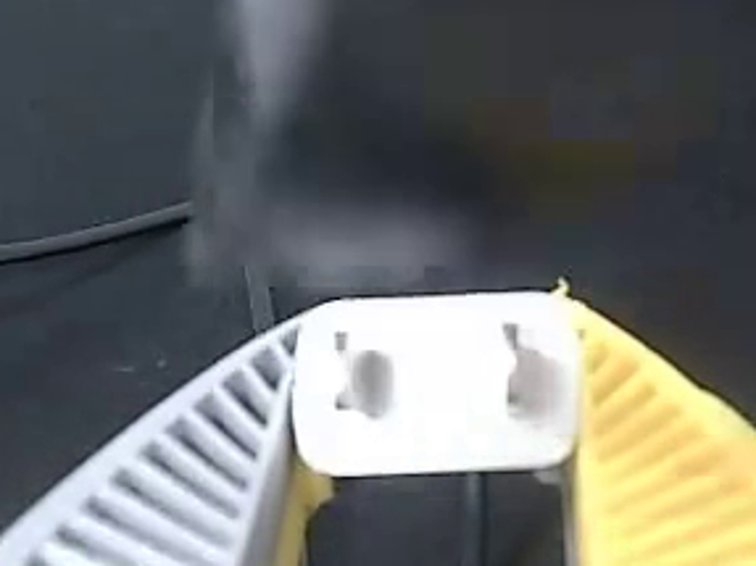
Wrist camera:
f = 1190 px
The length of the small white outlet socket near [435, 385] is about 26 millimetres.
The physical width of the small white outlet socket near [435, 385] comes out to 15 millimetres.
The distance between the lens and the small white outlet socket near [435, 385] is 105 millimetres.
